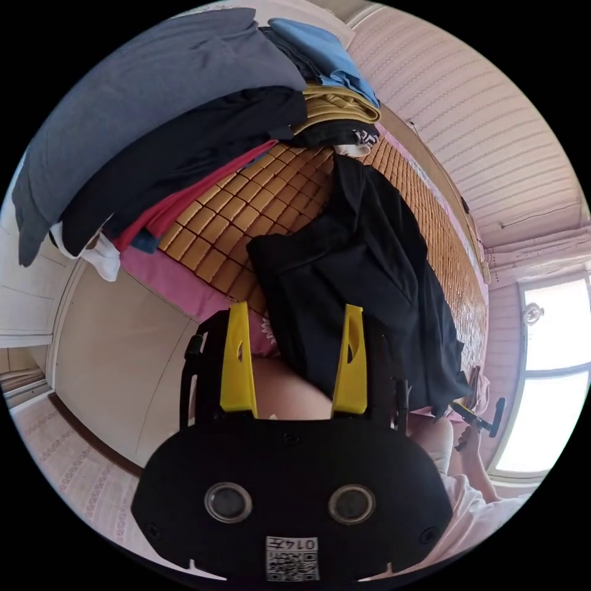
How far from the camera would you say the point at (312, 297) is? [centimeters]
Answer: About 21.0 centimetres.
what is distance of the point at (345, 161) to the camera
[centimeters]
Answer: About 26.6 centimetres.
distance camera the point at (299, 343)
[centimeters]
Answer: About 20.3 centimetres.
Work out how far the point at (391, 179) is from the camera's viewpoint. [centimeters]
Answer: About 43.7 centimetres.
